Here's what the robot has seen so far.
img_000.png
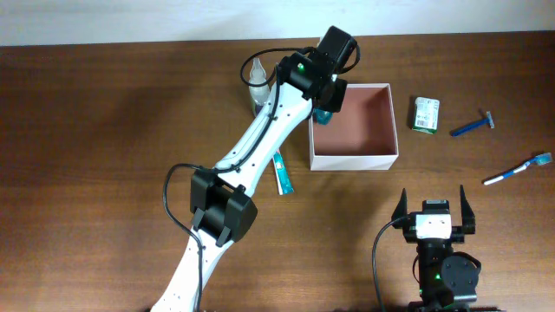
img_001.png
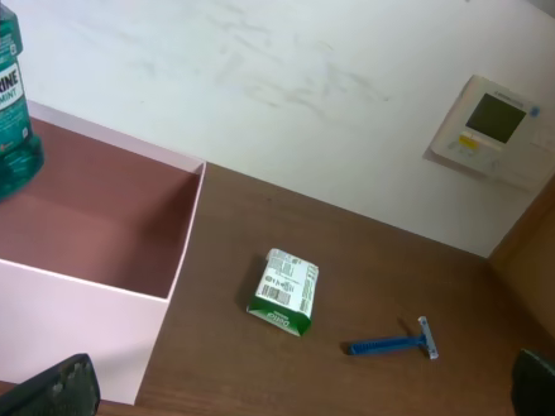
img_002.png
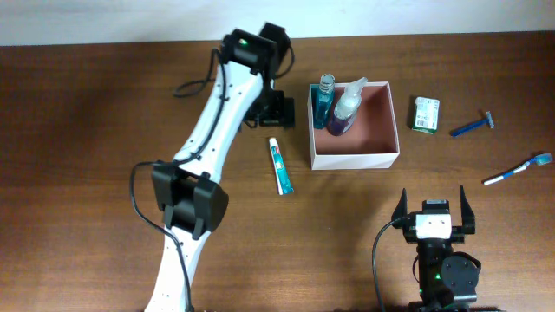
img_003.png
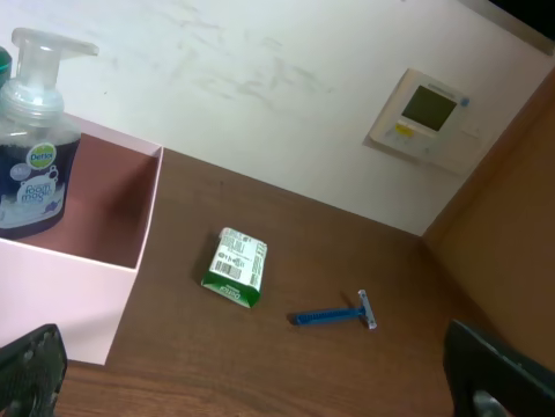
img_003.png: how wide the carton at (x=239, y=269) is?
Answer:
I'd say 5.3 centimeters.
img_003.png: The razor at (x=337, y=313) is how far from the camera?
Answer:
That's 41.2 centimeters.
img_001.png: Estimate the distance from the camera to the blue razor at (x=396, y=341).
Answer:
About 41.4 centimeters from the camera.
